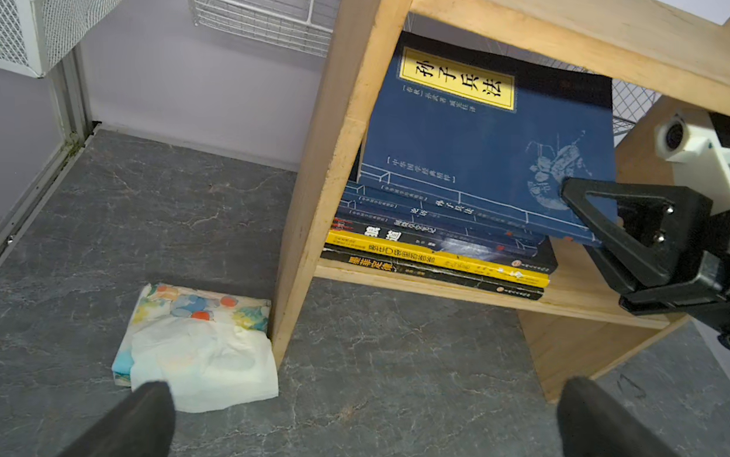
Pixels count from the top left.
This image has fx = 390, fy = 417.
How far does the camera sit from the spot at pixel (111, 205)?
54 centimetres

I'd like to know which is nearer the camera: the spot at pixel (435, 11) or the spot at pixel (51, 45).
the spot at pixel (435, 11)

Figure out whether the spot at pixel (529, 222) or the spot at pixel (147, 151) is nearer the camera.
the spot at pixel (529, 222)

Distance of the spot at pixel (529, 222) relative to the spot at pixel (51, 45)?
36 centimetres

